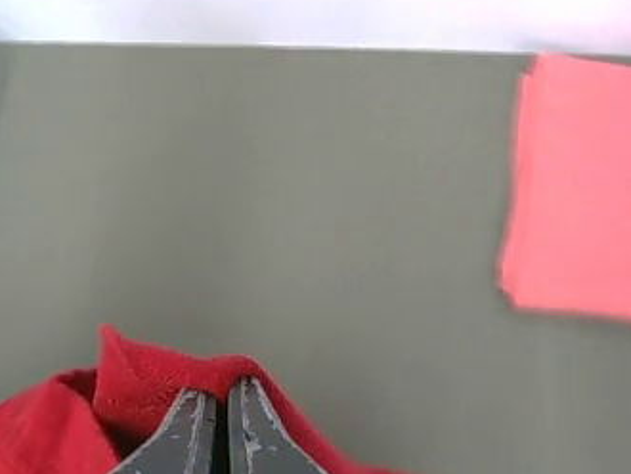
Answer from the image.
farther from camera (the spot at x=528, y=406 vs the spot at x=454, y=86) = the spot at x=454, y=86
the spot at x=473, y=171 range from camera = 0.643 meters
the spot at x=402, y=299 distance from lens = 0.607 meters
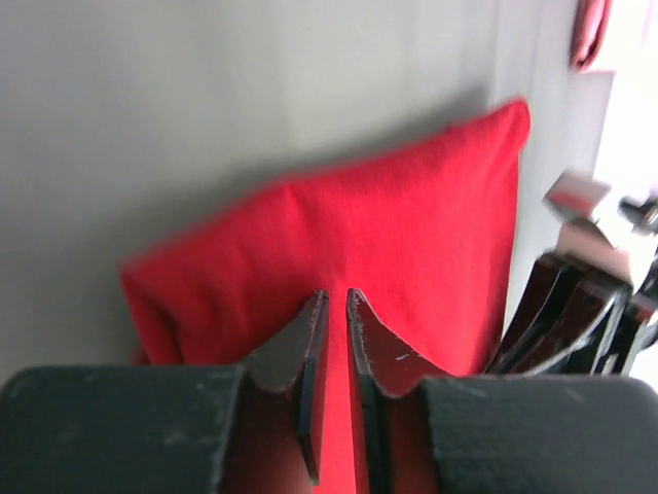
farther from camera (the spot at x=503, y=282 vs the spot at x=246, y=90) = the spot at x=503, y=282
the spot at x=560, y=280 range from camera = 0.267 meters
the spot at x=147, y=57 distance from lens = 0.095 meters
